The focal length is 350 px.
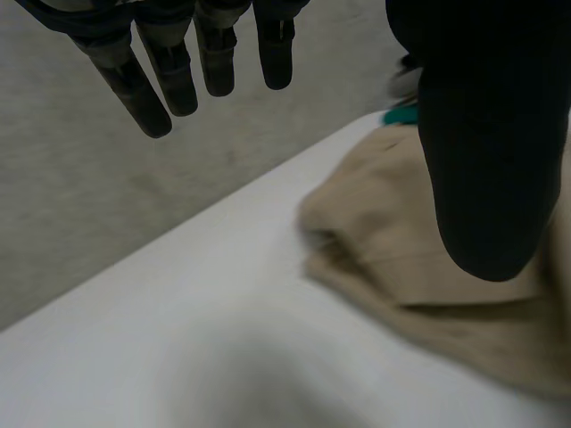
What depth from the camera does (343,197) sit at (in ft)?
1.346

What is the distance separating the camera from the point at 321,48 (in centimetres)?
84.5

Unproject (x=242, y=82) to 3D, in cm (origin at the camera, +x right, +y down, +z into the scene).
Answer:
(-9.3, -28.5, 74.0)

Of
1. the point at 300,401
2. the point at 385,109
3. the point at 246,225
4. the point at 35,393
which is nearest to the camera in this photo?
the point at 300,401

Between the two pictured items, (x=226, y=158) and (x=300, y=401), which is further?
(x=226, y=158)

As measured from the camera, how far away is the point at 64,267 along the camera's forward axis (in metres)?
0.592

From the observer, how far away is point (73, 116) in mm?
568

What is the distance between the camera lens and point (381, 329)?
33.5 centimetres

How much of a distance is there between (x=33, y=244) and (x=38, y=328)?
134mm

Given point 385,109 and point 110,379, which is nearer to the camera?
point 110,379

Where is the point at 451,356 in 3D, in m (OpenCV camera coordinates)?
(0.138, 0.116, 0.289)

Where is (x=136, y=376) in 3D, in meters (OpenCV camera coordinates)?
(-0.166, 0.177, 0.384)

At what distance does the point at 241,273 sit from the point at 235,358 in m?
0.146

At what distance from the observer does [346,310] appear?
36.8 centimetres

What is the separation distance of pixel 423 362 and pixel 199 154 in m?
0.563

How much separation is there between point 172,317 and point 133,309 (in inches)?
3.30

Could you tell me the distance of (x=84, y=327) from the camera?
496 millimetres

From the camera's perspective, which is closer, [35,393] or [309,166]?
[35,393]

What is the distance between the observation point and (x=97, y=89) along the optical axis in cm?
58.2

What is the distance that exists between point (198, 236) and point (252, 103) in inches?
12.76

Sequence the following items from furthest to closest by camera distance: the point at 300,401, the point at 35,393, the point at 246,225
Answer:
the point at 246,225
the point at 35,393
the point at 300,401

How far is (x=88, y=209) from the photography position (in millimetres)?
602

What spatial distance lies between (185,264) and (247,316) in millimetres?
192
